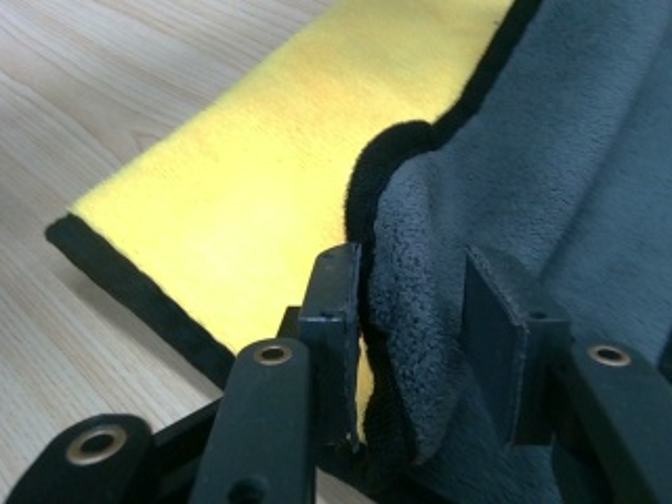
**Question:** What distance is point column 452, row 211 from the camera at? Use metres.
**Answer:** about 0.127 m

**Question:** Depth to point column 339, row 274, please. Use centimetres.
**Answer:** about 8.7 cm

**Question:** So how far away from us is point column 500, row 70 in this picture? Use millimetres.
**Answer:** about 174 mm

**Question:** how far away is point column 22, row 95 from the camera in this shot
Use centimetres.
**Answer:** about 23.0 cm

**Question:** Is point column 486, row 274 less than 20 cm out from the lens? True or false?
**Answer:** true

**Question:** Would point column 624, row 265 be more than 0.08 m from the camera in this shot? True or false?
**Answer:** true

